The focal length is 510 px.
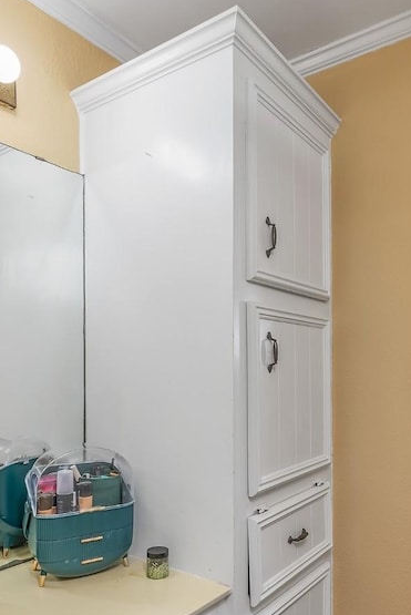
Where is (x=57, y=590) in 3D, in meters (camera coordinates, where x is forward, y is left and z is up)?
(1.23, 0.38, -0.72)

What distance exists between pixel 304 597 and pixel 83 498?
0.81m

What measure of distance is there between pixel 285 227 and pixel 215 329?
1.41 feet

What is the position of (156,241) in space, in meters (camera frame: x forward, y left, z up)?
(1.52, 0.14, 0.18)

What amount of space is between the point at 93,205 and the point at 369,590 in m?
1.61

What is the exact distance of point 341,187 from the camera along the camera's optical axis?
1.92m

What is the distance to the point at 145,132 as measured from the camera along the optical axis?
1608mm

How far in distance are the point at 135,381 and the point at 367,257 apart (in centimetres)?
92

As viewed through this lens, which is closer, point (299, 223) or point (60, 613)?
point (60, 613)

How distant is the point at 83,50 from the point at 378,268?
1230 millimetres

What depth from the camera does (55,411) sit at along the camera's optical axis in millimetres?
1594

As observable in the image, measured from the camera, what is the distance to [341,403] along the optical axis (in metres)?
1.80

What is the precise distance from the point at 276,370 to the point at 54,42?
4.12 feet

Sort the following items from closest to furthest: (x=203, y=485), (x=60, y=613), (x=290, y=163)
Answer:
(x=60, y=613), (x=203, y=485), (x=290, y=163)

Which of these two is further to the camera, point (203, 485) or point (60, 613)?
point (203, 485)

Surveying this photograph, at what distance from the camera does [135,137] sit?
1636mm

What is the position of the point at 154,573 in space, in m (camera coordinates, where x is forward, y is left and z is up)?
(1.29, 0.14, -0.71)

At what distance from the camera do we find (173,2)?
6.02 feet

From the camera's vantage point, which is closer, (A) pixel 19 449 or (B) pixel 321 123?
(A) pixel 19 449

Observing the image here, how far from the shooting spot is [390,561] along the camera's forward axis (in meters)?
1.60

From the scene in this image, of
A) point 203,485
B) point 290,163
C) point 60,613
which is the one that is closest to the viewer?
point 60,613

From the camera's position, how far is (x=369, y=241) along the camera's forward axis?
5.97ft

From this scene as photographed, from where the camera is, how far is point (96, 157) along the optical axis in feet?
5.74
